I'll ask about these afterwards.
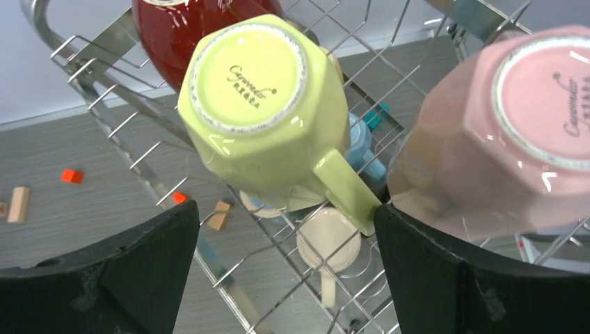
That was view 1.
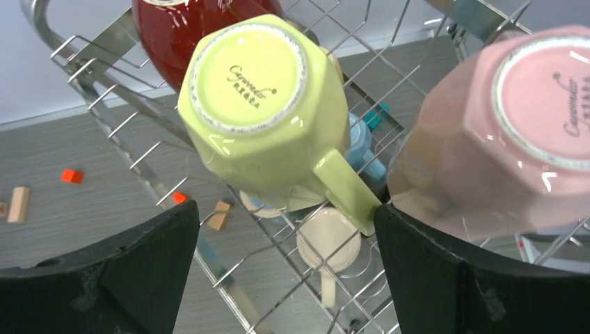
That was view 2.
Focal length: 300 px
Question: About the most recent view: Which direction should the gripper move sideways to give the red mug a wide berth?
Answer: right

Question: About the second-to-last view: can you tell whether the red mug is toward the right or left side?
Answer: left

